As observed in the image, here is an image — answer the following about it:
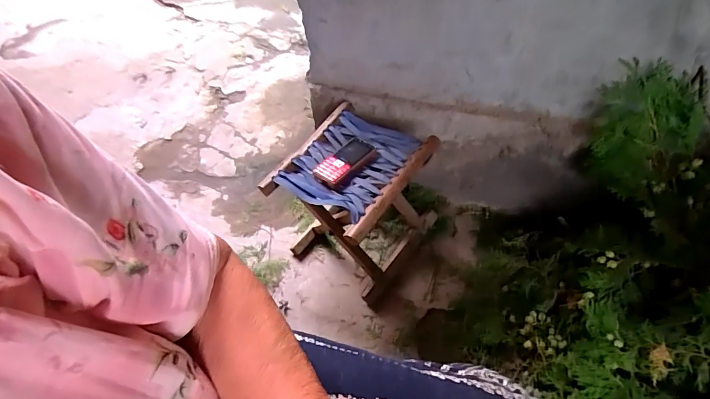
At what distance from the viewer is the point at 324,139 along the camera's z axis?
2.504 ft

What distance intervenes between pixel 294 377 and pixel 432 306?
0.565 meters

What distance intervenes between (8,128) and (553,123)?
0.761 meters

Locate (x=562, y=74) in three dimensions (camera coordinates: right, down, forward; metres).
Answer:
(0.351, -0.212, 0.668)

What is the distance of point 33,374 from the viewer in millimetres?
174

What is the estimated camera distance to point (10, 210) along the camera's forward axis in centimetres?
16.9

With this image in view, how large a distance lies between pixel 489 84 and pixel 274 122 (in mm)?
670

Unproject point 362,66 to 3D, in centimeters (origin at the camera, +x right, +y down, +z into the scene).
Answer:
(1.5, -26.8, 79.3)

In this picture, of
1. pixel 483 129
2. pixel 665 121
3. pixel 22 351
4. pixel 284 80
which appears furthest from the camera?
pixel 284 80

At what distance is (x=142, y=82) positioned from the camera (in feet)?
4.364

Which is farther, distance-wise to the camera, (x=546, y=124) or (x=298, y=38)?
(x=298, y=38)

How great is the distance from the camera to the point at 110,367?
20.0 centimetres

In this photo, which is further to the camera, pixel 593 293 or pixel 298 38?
pixel 298 38

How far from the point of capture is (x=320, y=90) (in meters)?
0.840

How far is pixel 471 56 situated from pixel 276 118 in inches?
26.04

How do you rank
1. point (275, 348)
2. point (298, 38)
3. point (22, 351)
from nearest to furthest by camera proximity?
point (22, 351) → point (275, 348) → point (298, 38)

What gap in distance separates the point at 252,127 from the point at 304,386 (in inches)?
38.77

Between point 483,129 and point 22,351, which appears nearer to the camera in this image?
point 22,351

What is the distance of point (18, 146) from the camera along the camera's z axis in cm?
18.2

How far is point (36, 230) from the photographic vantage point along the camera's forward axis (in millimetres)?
176

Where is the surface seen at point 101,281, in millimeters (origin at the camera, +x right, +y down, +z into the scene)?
(-129, 42, 201)

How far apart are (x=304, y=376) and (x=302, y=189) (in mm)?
446

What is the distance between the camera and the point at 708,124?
0.624 metres
